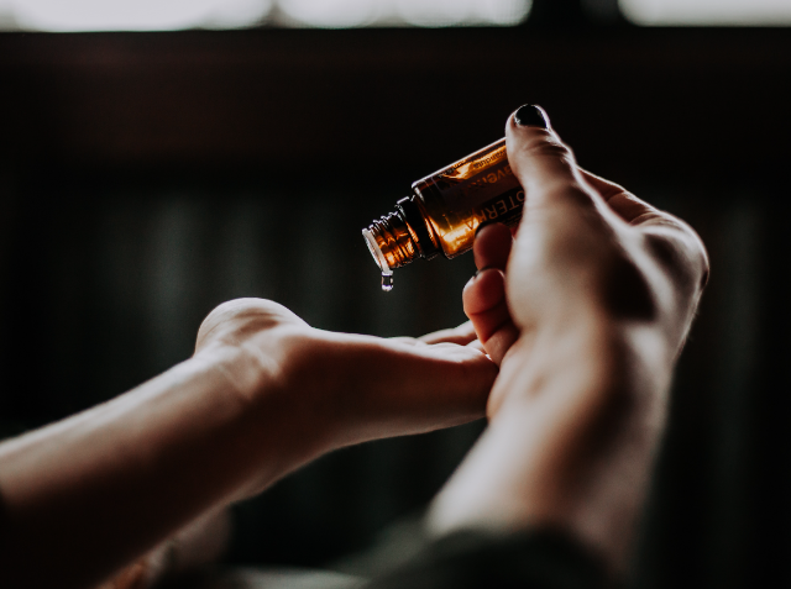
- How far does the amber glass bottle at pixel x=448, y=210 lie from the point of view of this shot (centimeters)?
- 20.1 centimeters, roughly.
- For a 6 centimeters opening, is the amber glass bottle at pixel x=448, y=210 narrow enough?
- yes
